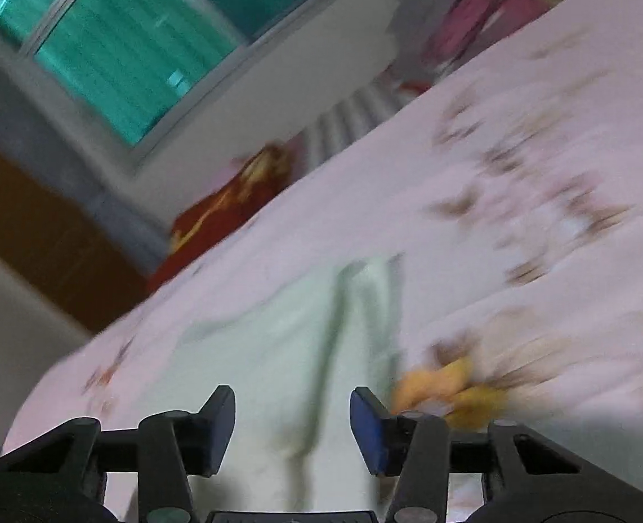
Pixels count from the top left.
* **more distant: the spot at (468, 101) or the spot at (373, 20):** the spot at (373, 20)
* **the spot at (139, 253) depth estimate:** 2.01 m
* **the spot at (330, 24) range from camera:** 1.62 m
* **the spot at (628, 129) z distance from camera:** 0.23 m
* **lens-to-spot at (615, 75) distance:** 0.27 m
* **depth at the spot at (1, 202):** 1.92 m
